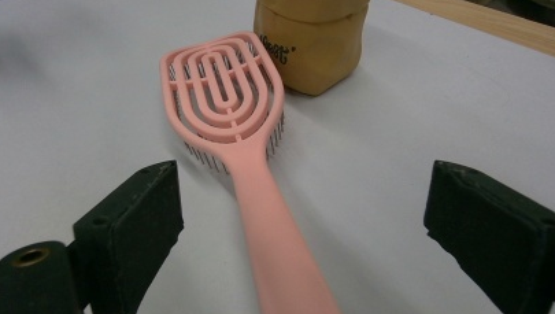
Prompt: From the camera's point of view, which is nearer: the spot at pixel x=513, y=272 or the spot at pixel x=55, y=69?
Response: The spot at pixel x=513, y=272.

Prompt: distance camera the spot at pixel x=269, y=41
Response: 208 mm.

Prompt: how far is it the spot at pixel x=536, y=43 to the spot at pixel x=291, y=109
Response: 260 mm.

Prompt: Quick one: how much further out is the spot at pixel x=291, y=109 than the spot at pixel x=291, y=218?
Response: 82 mm.

